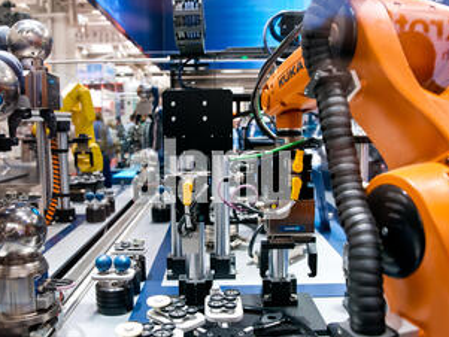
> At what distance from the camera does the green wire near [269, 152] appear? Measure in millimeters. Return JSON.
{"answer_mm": 1028}
